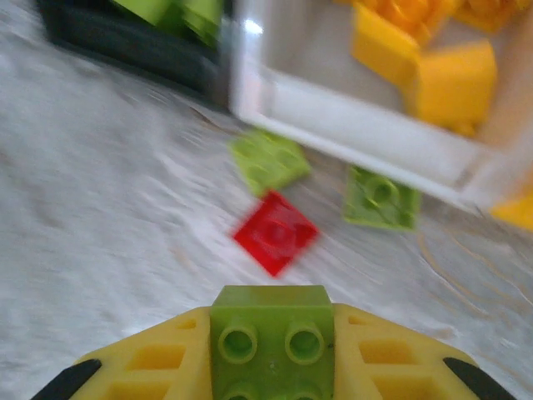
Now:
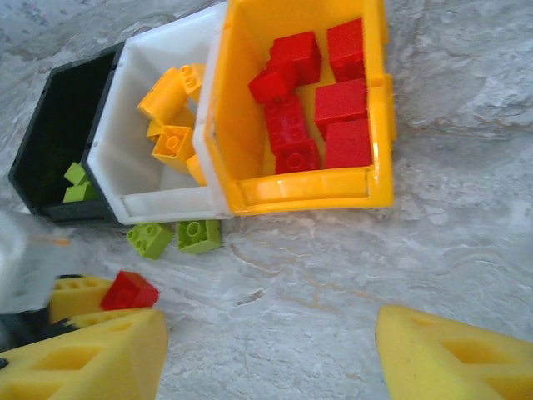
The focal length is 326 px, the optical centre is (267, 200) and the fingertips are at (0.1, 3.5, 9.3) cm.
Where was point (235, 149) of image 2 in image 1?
out of view
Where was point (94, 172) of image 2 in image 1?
[249, 6]
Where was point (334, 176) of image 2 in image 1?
out of view
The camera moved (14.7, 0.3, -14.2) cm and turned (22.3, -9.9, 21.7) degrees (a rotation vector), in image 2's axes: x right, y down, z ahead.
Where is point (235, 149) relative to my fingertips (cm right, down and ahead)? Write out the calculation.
Same point in image 1: out of view, so can't triangulate
Depth by eye ~ 24.8 cm
Right of the camera = (x - centre x) * depth / focal length = (235 - 267) * 24.8 / 326 = -2.4 cm
Down from the camera = (y - centre y) * depth / focal length = (149 - 200) * 24.8 / 326 = -3.9 cm
Offset = (right, down, depth) - fingertips = (-2.4, -3.9, 24.8) - (0.1, 3.5, 9.3) = (-2.5, -7.4, 15.5) cm
Is that point where the fingertips would close? no
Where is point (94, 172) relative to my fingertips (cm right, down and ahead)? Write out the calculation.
Same point in image 1: (249, 6)
Lens distortion: small
Corrected for the turn = (249, 6) rotated by (-22.3, 9.9, -21.7) degrees = (264, 157)
Disparity in x = 264 - 94 = 170 px
Pixels from centre = 264 - 267 = -3 px
Depth = (focal length * move right - pixels from centre * move ahead) / disparity = (326 * 14.7 - (-3) * (-14.2)) / 170 = (4792.2 - 42.6) / 170 = 4749.6 / 170 = 27.9 cm
Right of the camera = (x - centre x) * depth / focal length = (94 - 267) * 27.9 / 326 = -14.8 cm
Down from the camera = (y - centre y) * depth / focal length = (172 - 200) * 27.9 / 326 = -2.4 cm
Offset = (right, down, depth) - fingertips = (-14.8, -2.4, 27.9) - (0.1, 3.5, 9.3) = (-14.9, -5.9, 18.6) cm
Is that point where the fingertips would close? no
